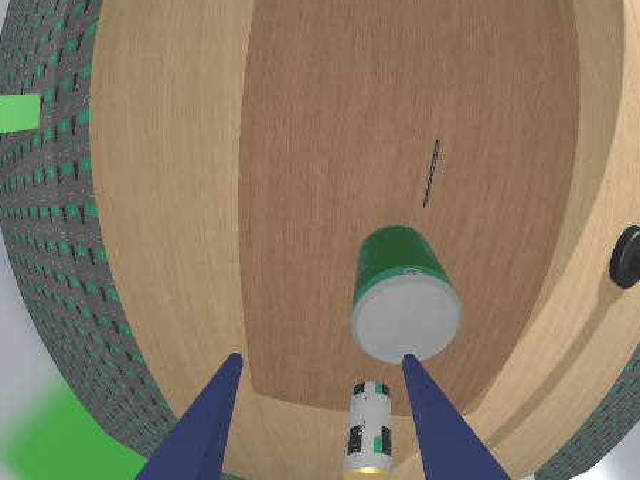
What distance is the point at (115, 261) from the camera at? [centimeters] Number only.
33.9
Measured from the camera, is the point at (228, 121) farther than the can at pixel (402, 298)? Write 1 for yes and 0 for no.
1
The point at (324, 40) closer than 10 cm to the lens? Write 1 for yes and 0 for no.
0
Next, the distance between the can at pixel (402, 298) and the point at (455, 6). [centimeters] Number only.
26.7
